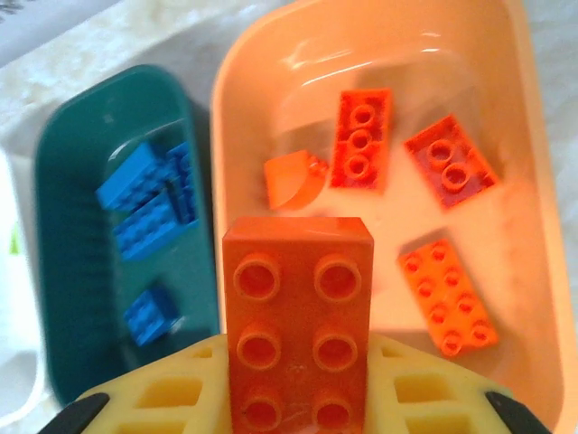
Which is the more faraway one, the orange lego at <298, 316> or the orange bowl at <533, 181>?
orange bowl
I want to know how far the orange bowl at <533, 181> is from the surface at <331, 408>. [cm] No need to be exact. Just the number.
13
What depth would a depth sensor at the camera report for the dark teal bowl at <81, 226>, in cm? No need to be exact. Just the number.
31
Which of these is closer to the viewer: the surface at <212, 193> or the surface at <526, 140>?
surface at <526, 140>
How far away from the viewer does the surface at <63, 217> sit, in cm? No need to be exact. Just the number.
30
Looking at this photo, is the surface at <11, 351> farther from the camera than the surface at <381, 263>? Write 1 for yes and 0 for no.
1
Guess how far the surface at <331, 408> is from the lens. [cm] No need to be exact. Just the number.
7
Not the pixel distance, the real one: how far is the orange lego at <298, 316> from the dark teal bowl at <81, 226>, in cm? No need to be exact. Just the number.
30
